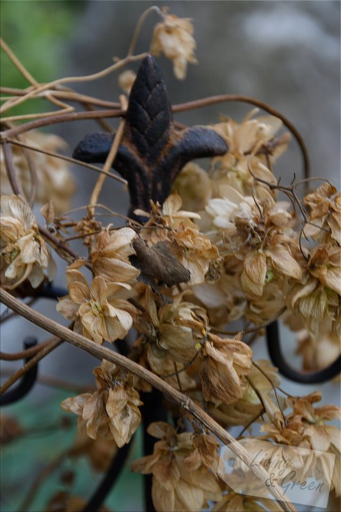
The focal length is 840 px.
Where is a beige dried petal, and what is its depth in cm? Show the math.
Pixel: (284, 262)
Endpoints: (268, 246), (301, 278)
Apparent span = sqrt((301 - 268)^2 + (278 - 246)^2) = 46 px
True span ≈ 2.1 cm
Depth = focal length * true span / apparent span = 840 * 2.1 / 46 = 38.3 cm
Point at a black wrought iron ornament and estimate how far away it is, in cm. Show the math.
Pixel: (151, 142)
Endpoints: (132, 215), (155, 60)
Apparent span = sqrt((155 - 132)^2 + (215 - 60)^2) = 157 px
True span ≈ 8.3 cm
Depth = focal length * true span / apparent span = 840 * 8.3 / 157 = 44.4 cm
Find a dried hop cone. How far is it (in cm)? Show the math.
Pixel: (108, 406)
Endpoints: (103, 437), (114, 364)
Apparent span = sqrt((114 - 103)^2 + (437 - 364)^2) = 74 px
True span ≈ 3.2 cm
Depth = focal length * true span / apparent span = 840 * 3.2 / 74 = 36.3 cm
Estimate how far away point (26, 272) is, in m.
0.38
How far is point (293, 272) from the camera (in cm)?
38.0
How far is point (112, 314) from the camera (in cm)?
35.6
